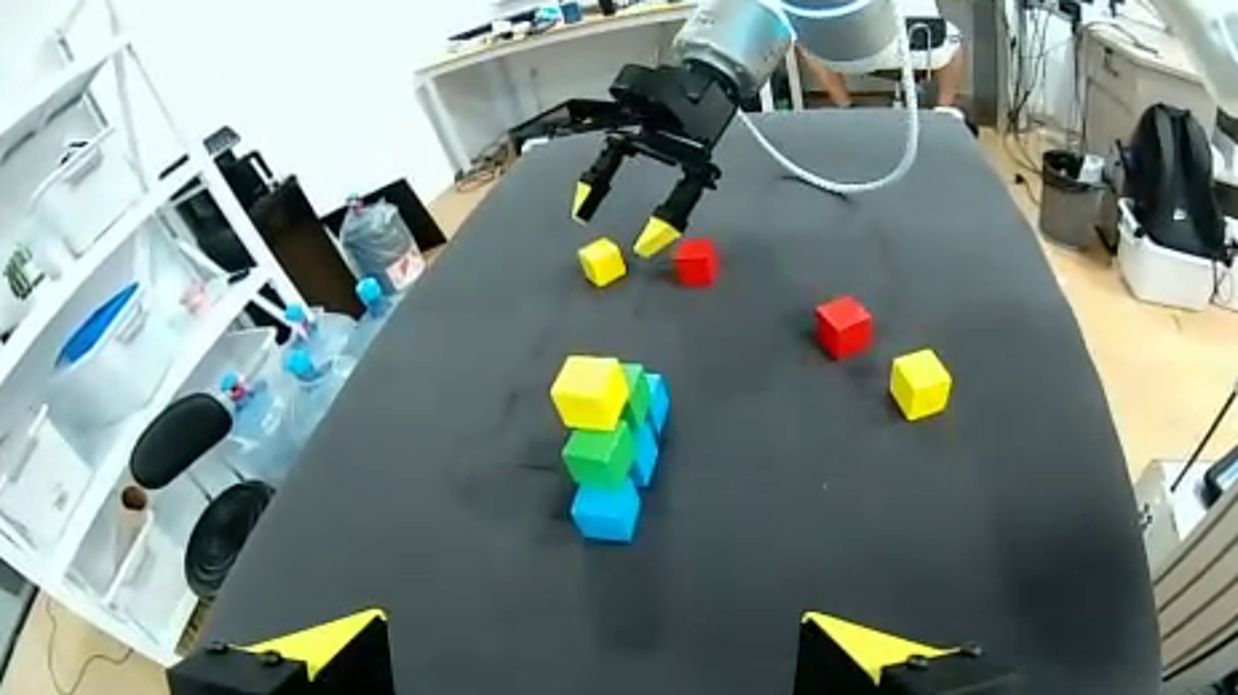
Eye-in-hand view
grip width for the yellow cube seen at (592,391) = 1.7 in
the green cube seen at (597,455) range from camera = 12.3 in
